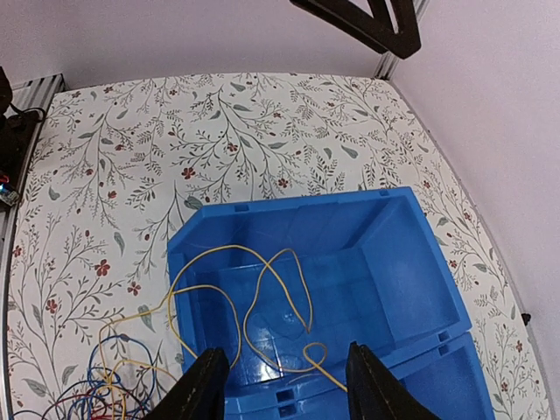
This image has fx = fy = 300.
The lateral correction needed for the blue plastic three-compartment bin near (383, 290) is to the right.
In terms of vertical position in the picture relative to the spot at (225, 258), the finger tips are further down.
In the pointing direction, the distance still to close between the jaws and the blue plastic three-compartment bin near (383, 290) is 18.7cm.
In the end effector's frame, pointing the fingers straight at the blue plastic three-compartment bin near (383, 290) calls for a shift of 11.8cm right and 13.5cm down.
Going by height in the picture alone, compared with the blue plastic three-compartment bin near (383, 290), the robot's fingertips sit lower.
